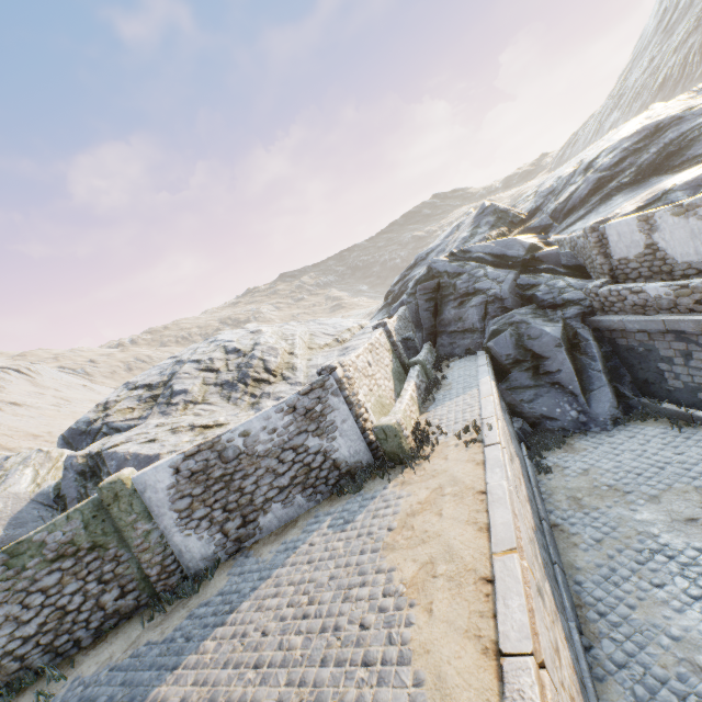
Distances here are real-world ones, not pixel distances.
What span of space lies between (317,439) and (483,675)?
6.19 metres

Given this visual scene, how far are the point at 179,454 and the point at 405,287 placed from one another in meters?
21.2

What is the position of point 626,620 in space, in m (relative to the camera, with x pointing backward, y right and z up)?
(-6.73, 5.29, -5.17)

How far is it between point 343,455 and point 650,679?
6.96 meters

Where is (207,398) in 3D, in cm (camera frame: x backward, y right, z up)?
(-1555, -634, -211)

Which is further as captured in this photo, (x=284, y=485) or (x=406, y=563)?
(x=284, y=485)

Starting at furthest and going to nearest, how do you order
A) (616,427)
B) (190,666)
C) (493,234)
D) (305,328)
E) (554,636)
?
(305,328)
(493,234)
(616,427)
(190,666)
(554,636)

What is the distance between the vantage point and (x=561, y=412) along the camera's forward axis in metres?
13.0

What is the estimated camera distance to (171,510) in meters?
8.70

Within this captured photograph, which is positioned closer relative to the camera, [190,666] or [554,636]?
[554,636]

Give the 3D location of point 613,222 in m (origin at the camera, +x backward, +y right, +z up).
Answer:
(-12.05, 9.02, 4.42)

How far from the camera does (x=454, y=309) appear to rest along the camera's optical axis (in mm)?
16859

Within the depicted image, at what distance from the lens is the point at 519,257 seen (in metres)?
15.9

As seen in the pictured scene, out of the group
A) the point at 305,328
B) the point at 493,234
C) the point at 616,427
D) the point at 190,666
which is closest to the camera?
the point at 190,666

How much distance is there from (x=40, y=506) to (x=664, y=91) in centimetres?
11992

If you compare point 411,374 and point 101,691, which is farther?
point 411,374

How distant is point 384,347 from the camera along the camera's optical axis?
46.9 ft

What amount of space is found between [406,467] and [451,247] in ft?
56.6

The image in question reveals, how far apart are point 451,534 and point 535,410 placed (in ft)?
29.0

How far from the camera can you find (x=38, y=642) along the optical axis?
8.06 meters

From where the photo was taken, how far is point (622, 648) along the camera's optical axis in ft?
20.9

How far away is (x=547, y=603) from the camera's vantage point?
568 centimetres

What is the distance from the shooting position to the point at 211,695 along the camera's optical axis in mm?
5391
